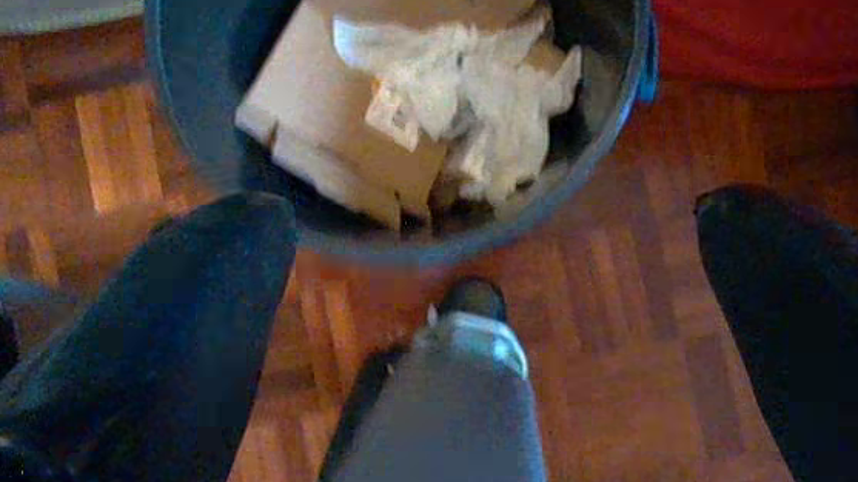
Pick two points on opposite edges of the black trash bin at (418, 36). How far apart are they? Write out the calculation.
Real span ≈ 30.9 cm
Edges: (147, 36), (655, 36)
Apparent span = 655 - 147 = 508 px
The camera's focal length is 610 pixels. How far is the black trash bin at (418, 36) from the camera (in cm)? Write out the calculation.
Depth = focal length · real span / apparent span = 610 · 30.9 / 508 = 37.1 cm
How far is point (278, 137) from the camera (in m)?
0.439
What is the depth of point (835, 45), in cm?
50.7
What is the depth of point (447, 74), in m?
0.459
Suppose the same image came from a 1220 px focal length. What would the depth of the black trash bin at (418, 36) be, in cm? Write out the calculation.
Depth = focal length · real span / apparent span = 1220 · 30.9 / 508 = 74.2 cm
